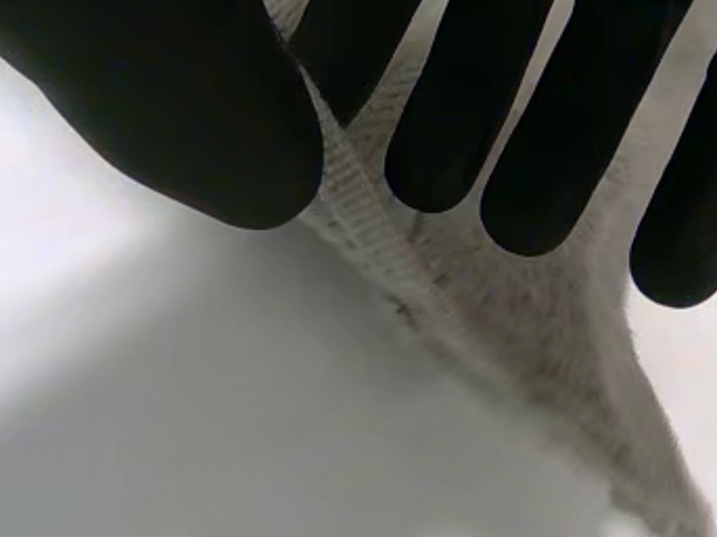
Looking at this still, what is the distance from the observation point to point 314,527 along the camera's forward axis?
16.4 cm

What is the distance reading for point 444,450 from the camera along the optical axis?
0.596ft

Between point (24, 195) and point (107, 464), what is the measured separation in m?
0.060

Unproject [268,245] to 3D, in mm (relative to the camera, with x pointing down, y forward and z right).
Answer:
(-5, 191, -20)

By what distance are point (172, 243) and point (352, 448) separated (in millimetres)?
59

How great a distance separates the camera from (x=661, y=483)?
0.196 metres

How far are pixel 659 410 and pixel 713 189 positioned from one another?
0.106 m

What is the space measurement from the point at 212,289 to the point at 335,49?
7.0 centimetres

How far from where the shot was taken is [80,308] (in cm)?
16.9

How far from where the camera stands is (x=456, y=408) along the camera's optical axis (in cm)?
18.7

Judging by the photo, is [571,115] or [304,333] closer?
[571,115]

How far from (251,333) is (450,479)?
0.054 m

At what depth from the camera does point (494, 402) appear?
0.190 metres

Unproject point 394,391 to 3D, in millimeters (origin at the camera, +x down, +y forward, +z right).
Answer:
(27, 183, 8)

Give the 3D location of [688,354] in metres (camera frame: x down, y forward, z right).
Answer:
(0.024, 0.226, 0.093)

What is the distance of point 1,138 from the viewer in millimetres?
183

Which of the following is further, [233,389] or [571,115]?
[233,389]

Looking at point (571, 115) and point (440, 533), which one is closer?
point (571, 115)

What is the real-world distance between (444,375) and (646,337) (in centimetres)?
6.9

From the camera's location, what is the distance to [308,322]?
0.609ft

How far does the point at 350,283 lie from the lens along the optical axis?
191 millimetres
